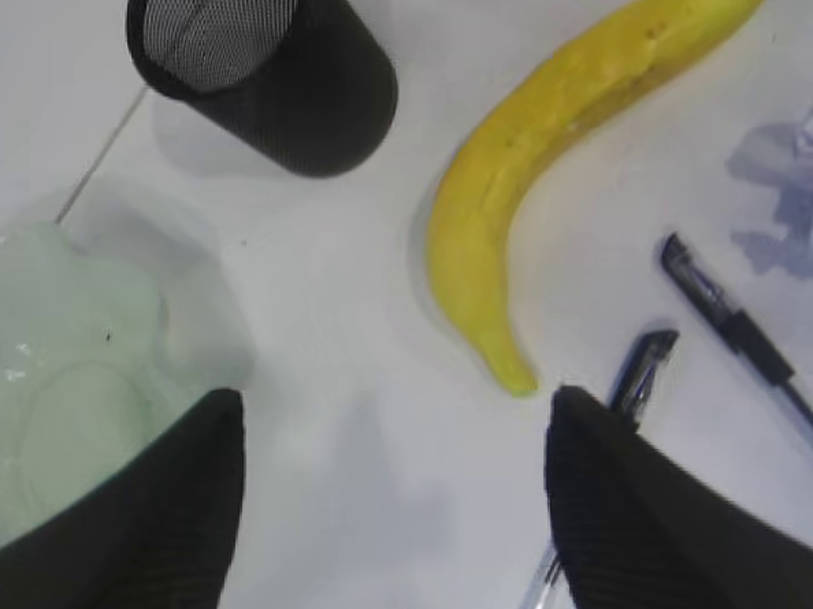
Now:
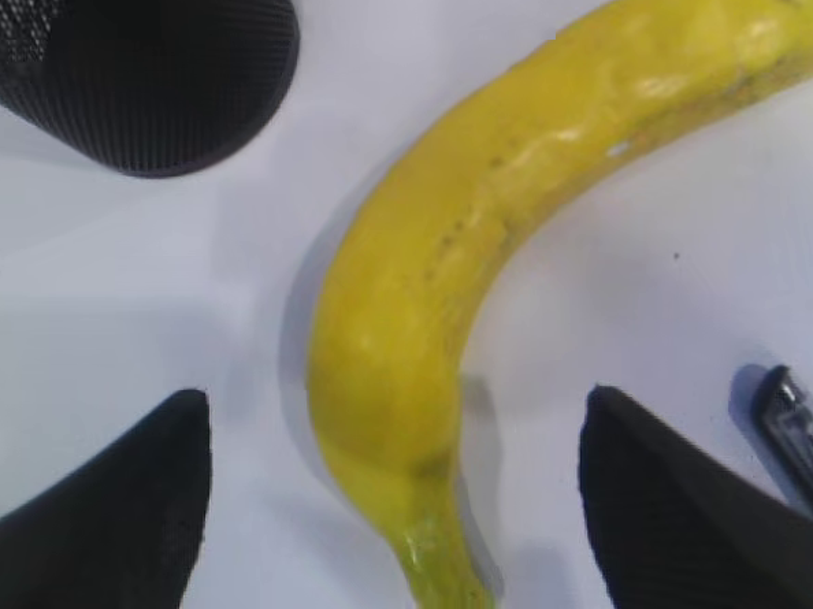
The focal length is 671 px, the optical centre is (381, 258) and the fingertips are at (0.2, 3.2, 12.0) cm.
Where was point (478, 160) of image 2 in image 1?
[500, 144]
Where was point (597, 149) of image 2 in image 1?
[561, 128]
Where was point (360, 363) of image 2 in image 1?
[450, 255]
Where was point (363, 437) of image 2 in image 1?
[456, 290]
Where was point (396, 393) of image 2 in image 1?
[470, 266]
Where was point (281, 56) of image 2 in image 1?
[388, 98]
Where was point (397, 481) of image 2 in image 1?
[475, 311]
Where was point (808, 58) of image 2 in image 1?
[670, 63]
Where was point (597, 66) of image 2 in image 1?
[557, 83]
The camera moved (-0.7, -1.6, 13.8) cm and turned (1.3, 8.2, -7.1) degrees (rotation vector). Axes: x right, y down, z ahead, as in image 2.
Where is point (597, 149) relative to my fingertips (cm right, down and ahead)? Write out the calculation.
Same point in image 1: (561, 128)
Lens distortion: small
Corrected for the turn = (561, 128) rotated by (-1.3, -8.2, 7.1) degrees = (474, 164)
Disparity in x = 474 − 597 = -123 px
Pixels from centre = 474 − 381 = 93 px
Depth = (focal length × move right − pixels from centre × move ahead) ÷ disparity = (671 × (-0.7) − 93 × 13.8) ÷ (-123) = (-469.7 − 1283.4) ÷ (-123) = -1753.1 ÷ (-123) = 14.3 cm
Right of the camera = (x − centre x) × depth ÷ focal length = (597 − 381) × 14.3 ÷ 671 = 4.6 cm
Down from the camera = (y − centre y) × depth ÷ focal length = (149 − 258) × 14.3 ÷ 671 = -2.3 cm
Offset = (right, down, depth) − fingertips = (4.6, -2.3, 14.3) − (0.2, 3.2, 12.0) = (4.4, -5.5, 2.3) cm
Would closing now pinch that exact spot? no
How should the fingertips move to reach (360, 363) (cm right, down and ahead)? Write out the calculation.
Same point in image 1: (450, 255)
Lens distortion: small
Corrected for the turn = (450, 255) rotated by (-1.3, -8.2, 7.1) degrees = (353, 273)
Disparity in y = 273 − 363 = -90 px
Pixels from centre = 273 − 258 = 15 px
Depth = (focal length × move down − pixels from centre × move ahead) ÷ disparity = (671 × (-1.6) − 15 × 13.8) ÷ (-90) = (-1073.6 − 207) ÷ (-90) = -1280.6 ÷ (-90) = 14.2 cm
Right of the camera = (x − centre x) × depth ÷ focal length = (360 − 381) × 14.2 ÷ 671 = -0.4 cm
Down from the camera = (y − centre y) × depth ÷ focal length = (363 − 258) × 14.2 ÷ 671 = 2.2 cm
Offset = (right, down, depth) − fingertips = (-0.4, 2.2, 14.2) − (0.2, 3.2, 12.0) = (-0.6, -1.0, 2.2) cm
Would closing now pinch that exact spot? no
